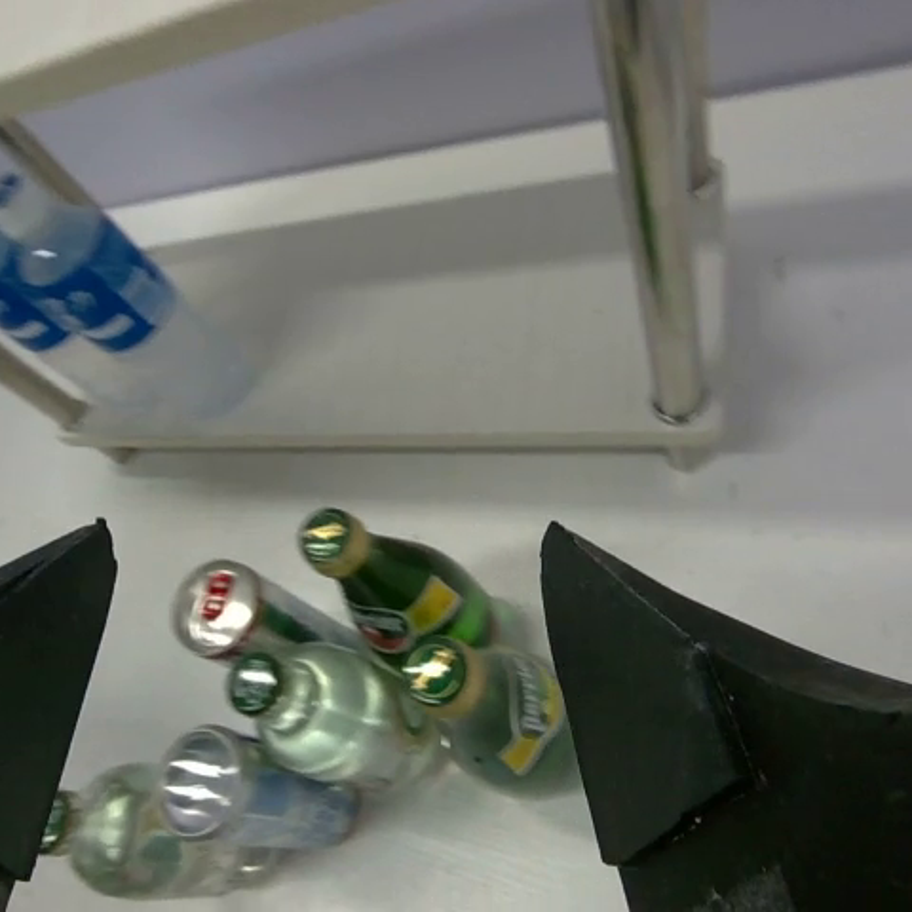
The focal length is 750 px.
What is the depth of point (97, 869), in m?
0.344
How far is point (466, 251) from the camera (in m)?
0.517
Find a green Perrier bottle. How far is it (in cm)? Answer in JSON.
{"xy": [407, 593], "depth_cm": 35.1}
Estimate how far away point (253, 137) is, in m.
0.721
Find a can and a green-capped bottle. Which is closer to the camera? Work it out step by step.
Can: at (223, 789), depth ≈ 34.0 cm
Green-capped bottle: at (496, 703), depth ≈ 29.2 cm
Depths: 29.2 < 34.0
Answer: green-capped bottle
